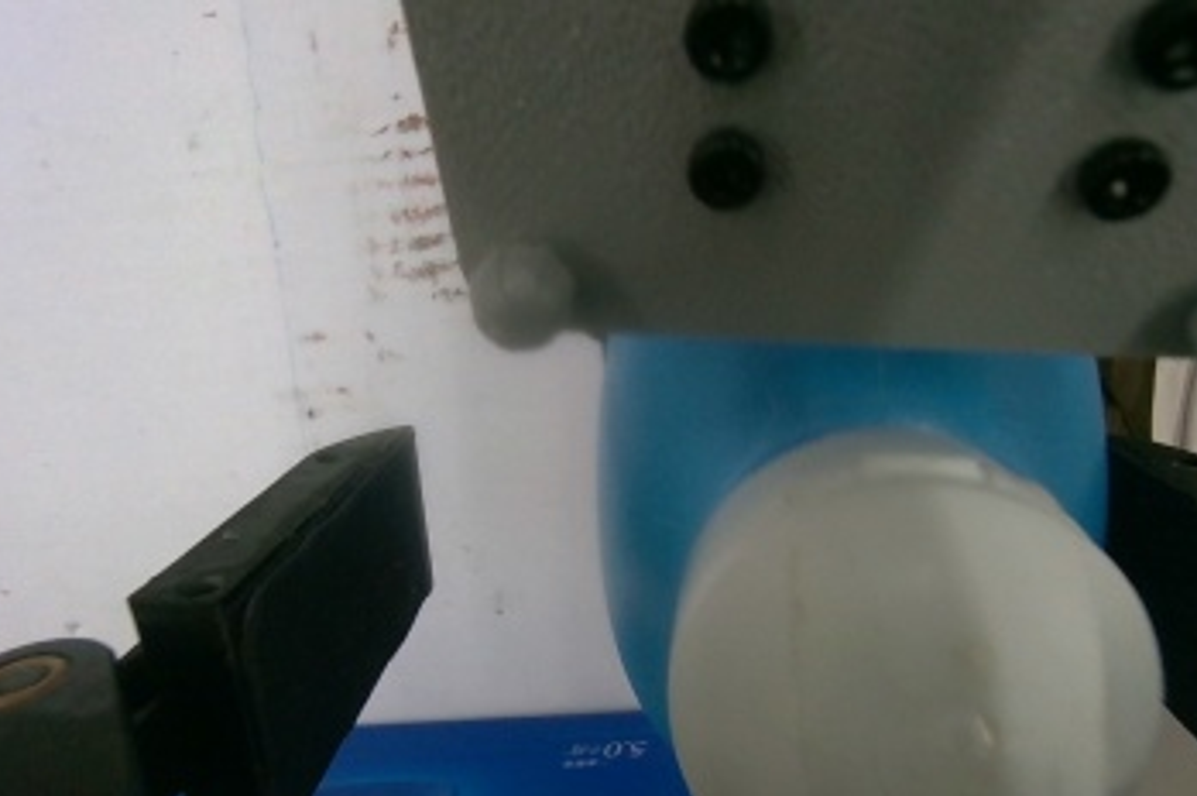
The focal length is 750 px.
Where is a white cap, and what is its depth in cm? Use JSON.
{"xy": [917, 677], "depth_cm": 5.3}
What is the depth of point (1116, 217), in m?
0.051
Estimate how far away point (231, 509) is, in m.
0.316
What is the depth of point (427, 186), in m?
0.292
